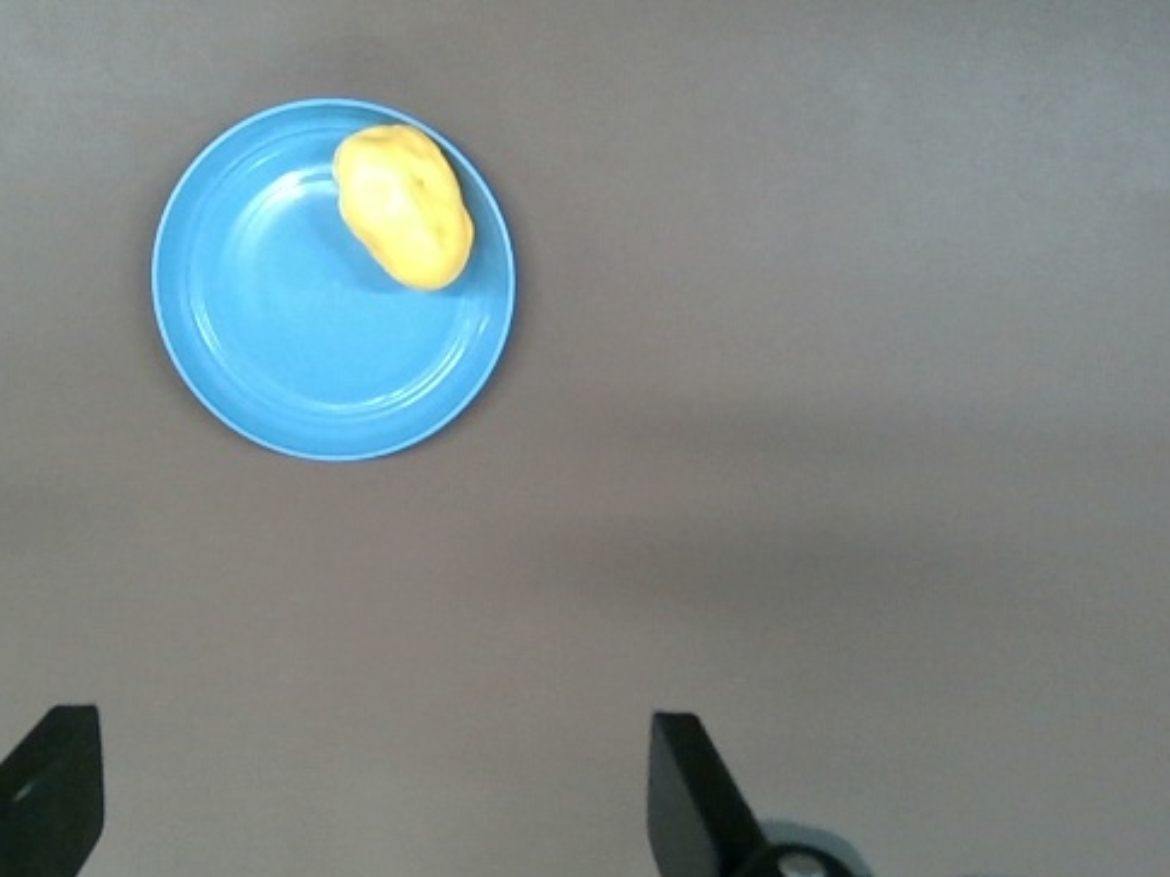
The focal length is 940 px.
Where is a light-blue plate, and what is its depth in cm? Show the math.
Pixel: (321, 357)
Opposite edges: (152, 279), (513, 279)
Apparent size = 513 − 152 = 361 px
Physical size ≈ 20.0 cm
Depth = focal length × physical size / apparent size = 940 × 20.0 / 361 = 52.1 cm
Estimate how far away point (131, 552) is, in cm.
56.5
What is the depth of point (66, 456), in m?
0.553
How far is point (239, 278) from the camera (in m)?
0.528
